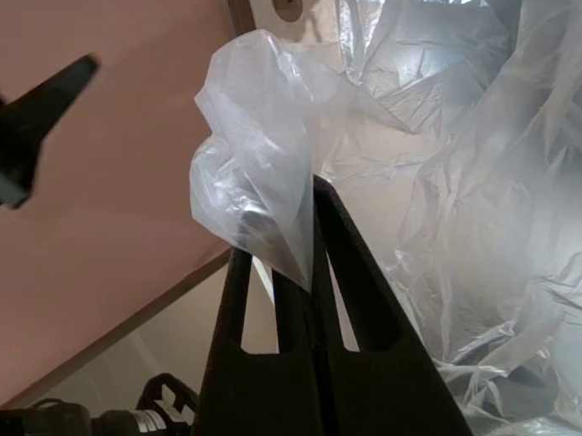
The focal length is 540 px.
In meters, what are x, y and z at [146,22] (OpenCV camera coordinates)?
(-0.195, -0.263, 0.704)

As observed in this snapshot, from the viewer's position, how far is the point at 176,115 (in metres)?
0.775

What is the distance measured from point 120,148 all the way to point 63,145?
0.080 meters

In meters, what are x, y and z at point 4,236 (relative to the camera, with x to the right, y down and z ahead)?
(-0.370, 0.024, 0.667)

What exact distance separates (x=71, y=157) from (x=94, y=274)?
0.182 metres

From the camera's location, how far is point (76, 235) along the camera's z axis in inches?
28.92

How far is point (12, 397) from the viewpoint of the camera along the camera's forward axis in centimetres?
73.9

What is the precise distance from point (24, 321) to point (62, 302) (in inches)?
2.14

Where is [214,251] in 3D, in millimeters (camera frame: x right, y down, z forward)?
(-132, 56, 903)

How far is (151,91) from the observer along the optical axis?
0.737 meters

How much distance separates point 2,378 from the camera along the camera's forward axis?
2.387 feet

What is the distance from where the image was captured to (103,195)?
739 mm

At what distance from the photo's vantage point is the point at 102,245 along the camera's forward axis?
30.13 inches

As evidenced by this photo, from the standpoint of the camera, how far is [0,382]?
72.7cm

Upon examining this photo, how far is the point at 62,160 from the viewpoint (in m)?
0.685
